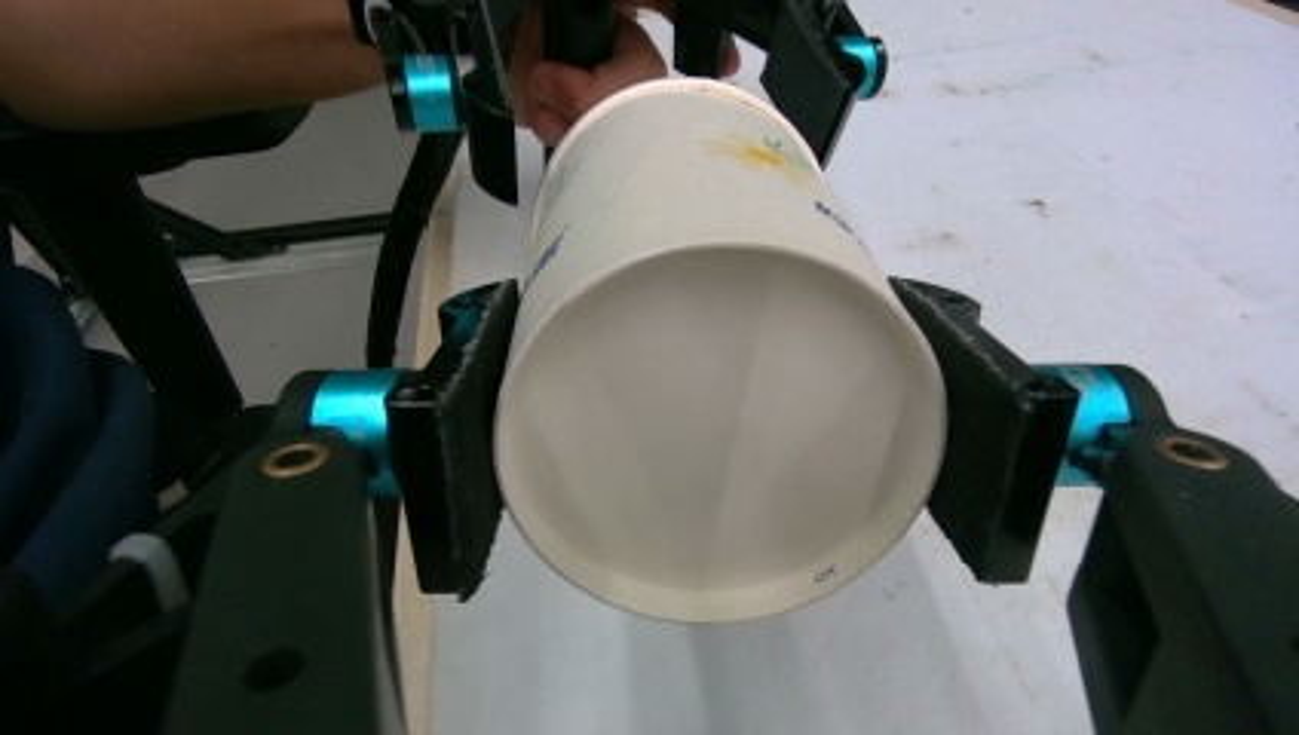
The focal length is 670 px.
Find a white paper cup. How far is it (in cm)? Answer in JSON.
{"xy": [718, 408], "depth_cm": 8.1}
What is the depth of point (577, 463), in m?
0.083
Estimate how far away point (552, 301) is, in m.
0.076
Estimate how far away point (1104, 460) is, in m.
0.075
